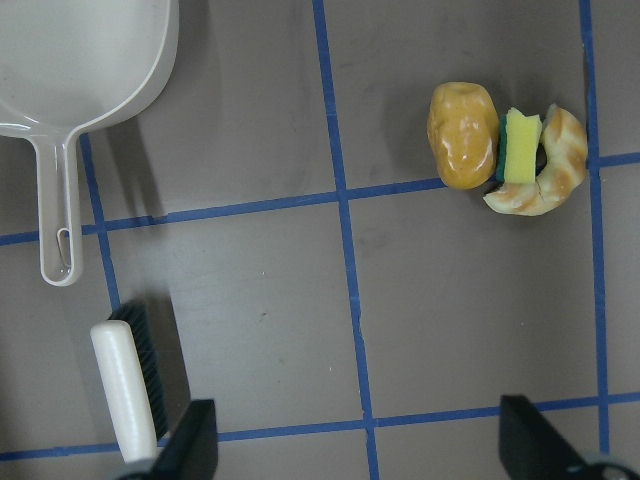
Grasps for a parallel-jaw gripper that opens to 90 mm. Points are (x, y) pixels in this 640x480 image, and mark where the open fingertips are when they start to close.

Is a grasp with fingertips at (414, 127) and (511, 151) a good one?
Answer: No

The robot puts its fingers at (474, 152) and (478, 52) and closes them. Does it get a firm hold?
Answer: No

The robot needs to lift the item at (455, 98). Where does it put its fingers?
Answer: [[426, 154], [522, 106]]

